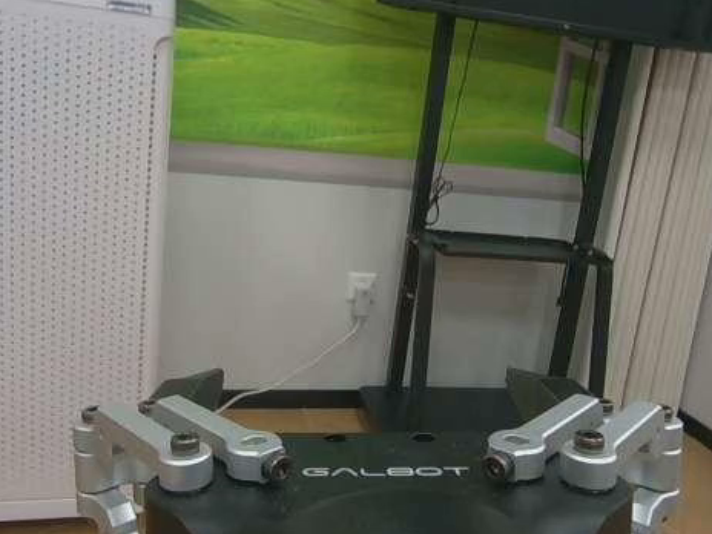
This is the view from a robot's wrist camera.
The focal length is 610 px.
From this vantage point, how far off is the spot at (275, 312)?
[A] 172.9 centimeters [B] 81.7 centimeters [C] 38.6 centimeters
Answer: [A]
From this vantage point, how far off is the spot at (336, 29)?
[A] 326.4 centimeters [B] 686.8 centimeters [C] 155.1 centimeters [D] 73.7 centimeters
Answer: [C]
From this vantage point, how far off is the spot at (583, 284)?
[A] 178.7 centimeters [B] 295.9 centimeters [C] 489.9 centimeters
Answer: [A]
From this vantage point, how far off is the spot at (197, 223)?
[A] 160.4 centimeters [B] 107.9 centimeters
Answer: [A]
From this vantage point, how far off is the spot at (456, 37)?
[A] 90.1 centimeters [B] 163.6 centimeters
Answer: [B]
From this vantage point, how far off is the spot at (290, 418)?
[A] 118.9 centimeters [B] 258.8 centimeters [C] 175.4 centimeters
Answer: [C]
